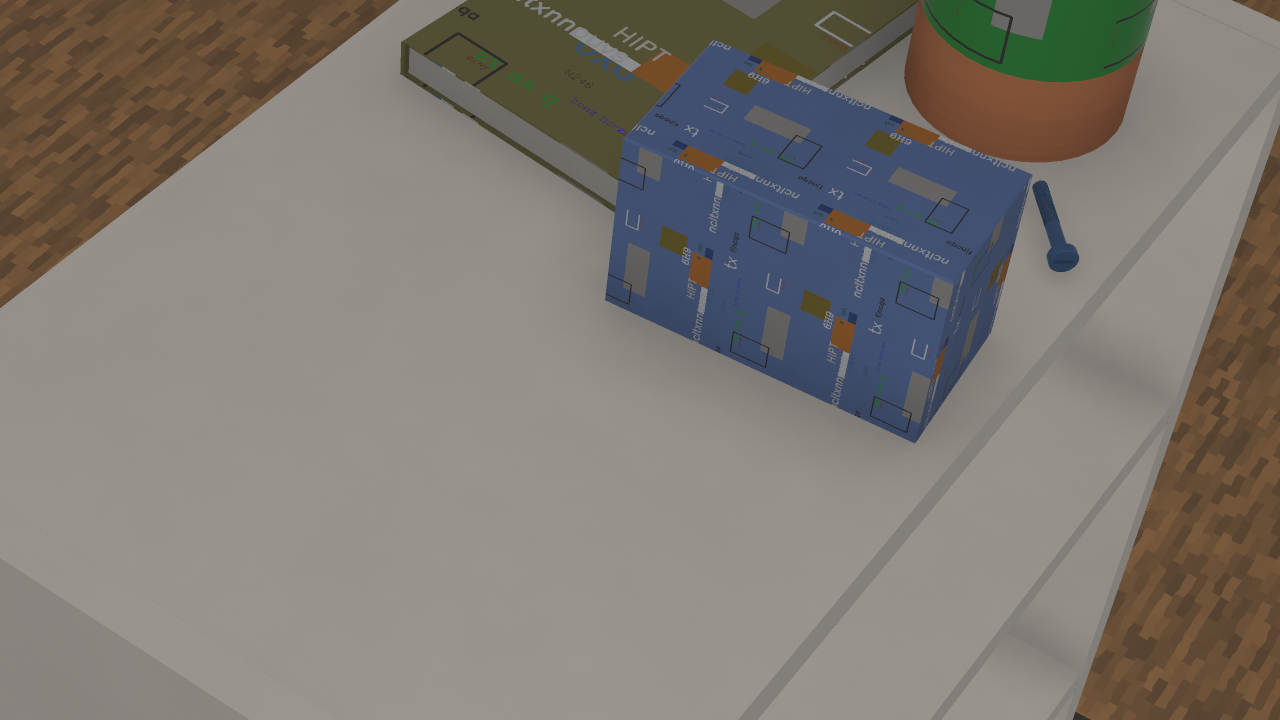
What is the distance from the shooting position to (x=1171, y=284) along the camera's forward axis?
117.4 centimetres

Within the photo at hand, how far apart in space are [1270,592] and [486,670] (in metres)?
1.943

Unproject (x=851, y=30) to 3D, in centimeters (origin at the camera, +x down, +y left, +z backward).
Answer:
(-12.8, -8.2, -102.6)

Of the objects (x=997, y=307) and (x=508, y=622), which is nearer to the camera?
(x=508, y=622)

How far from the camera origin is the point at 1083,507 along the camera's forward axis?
3.817ft

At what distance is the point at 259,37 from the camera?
308.7 centimetres

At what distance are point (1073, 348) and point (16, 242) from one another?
5.941 feet

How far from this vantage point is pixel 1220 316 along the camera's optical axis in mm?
2904

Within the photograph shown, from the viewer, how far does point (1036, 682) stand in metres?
1.354

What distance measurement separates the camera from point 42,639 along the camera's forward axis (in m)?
0.844

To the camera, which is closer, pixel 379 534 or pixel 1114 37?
pixel 379 534

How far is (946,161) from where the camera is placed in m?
0.884

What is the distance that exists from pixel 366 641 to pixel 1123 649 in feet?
6.039

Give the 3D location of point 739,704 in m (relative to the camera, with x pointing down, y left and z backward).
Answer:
(0.107, -0.031, -0.815)

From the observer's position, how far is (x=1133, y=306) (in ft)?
3.919

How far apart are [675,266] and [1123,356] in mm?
378
